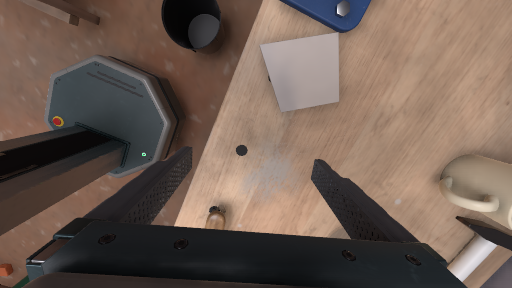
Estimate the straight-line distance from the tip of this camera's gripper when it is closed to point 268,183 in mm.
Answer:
125

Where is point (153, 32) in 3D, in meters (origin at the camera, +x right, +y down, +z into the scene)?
(-0.548, -0.597, 1.034)

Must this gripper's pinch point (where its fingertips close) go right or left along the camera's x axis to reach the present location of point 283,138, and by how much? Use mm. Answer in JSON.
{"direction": "right", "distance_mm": 45}

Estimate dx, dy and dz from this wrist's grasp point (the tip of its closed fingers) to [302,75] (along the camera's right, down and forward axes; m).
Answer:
(0.067, -0.116, 0.060)

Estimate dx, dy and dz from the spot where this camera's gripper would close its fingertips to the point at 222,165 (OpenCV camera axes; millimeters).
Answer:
(-51, 14, 104)

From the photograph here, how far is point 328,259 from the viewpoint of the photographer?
6.6cm

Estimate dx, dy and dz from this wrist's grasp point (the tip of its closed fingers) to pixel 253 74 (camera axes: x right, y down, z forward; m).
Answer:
(-0.001, -0.119, 0.066)

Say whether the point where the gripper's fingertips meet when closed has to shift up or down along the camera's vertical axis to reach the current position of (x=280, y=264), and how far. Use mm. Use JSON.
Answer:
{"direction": "down", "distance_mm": 18}

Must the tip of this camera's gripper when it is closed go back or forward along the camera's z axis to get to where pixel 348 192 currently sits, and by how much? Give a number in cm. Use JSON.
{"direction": "back", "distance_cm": 6.7}

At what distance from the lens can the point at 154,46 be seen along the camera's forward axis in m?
1.053

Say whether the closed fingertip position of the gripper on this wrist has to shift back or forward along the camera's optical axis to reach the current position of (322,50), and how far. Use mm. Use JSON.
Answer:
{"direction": "forward", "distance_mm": 52}

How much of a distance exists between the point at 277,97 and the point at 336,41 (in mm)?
105

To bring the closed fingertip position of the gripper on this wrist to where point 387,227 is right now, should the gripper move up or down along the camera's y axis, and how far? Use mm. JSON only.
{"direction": "down", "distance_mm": 24}

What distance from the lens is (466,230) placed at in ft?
1.168

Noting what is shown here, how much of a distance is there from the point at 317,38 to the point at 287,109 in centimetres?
9.9

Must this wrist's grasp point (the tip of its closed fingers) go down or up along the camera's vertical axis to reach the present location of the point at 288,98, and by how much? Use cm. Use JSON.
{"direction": "up", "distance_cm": 8.6}

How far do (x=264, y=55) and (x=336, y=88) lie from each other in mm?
111

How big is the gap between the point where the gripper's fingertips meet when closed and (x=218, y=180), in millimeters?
132

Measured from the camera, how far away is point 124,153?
0.932m

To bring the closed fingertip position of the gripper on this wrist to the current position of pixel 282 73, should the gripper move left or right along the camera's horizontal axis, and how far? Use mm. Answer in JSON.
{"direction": "right", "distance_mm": 39}
